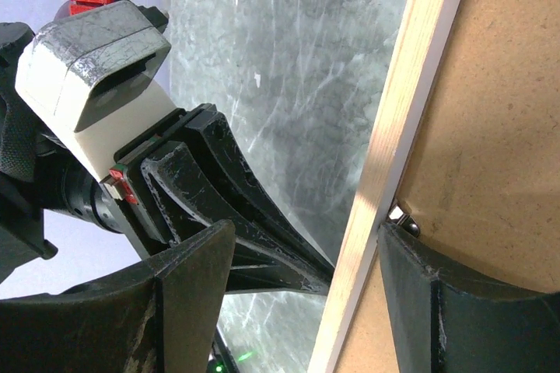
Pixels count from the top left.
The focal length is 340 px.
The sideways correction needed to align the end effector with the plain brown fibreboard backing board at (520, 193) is 6.7 cm to the right.
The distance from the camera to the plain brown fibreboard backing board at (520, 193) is 10.1 cm.
